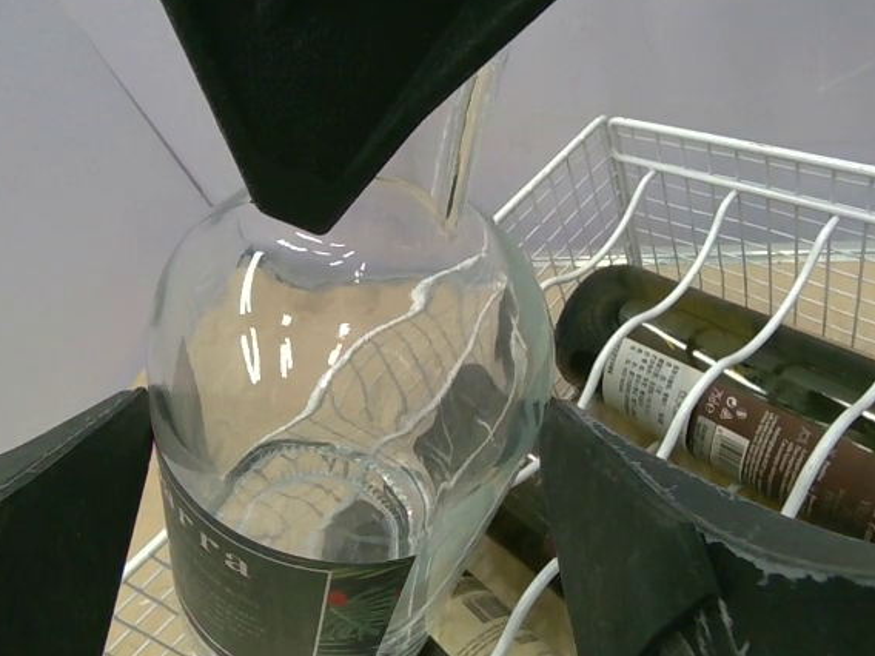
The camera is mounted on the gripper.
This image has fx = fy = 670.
> Which way should the wrist camera pan, right or left, to bring the wine rack at [872, 253] to the middle of the image?
Right.
> Which vertical edge of the frame is not the closest one to the dark label at [282, 610], right or left?
Right.
